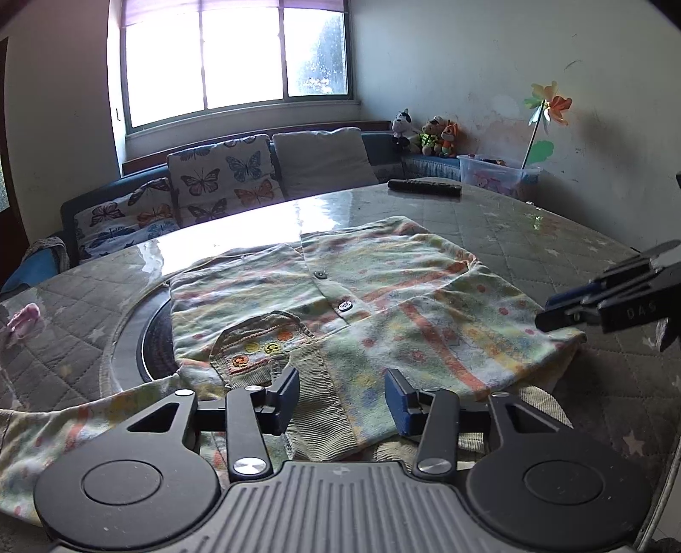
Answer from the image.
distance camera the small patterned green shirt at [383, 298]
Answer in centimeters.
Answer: 29.4
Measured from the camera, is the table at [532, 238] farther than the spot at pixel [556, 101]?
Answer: nope
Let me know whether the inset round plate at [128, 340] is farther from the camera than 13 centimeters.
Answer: yep
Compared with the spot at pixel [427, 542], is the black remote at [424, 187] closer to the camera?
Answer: nope
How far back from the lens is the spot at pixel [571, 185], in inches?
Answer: 49.4
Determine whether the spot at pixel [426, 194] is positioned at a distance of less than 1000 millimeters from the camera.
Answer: yep
